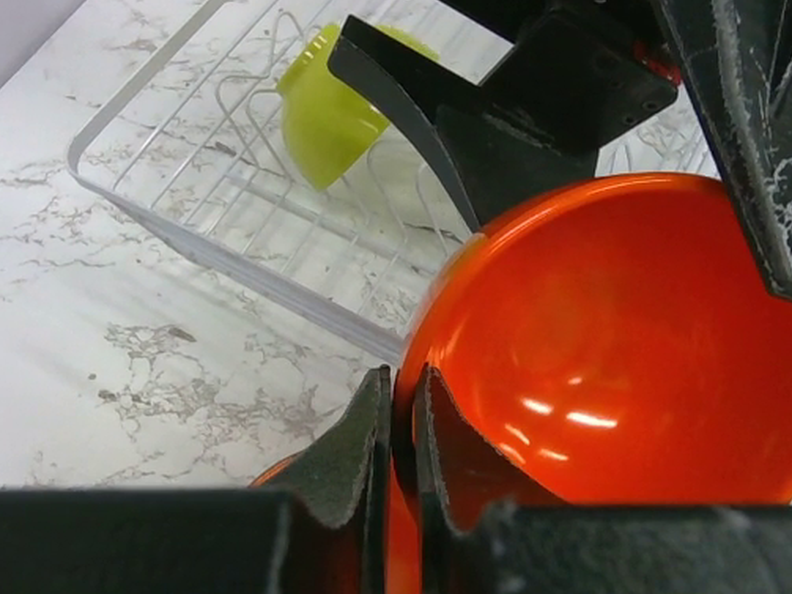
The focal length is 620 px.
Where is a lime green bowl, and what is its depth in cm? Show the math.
Pixel: (331, 125)
Opposite edges: (297, 58), (352, 163)
Span in pixels = √((352 − 297)² + (163 − 58)²) = 119 px
Real span ≈ 6.9 cm
Distance from the camera = focal length × real span ÷ span in pixels = 620 × 6.9 ÷ 119 = 35.9 cm
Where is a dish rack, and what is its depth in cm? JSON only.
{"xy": [185, 152], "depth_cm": 46.4}
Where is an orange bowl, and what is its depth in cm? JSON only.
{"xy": [608, 334], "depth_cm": 18.1}
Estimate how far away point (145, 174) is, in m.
0.46
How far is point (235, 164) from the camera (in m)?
0.46
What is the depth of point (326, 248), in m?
0.42
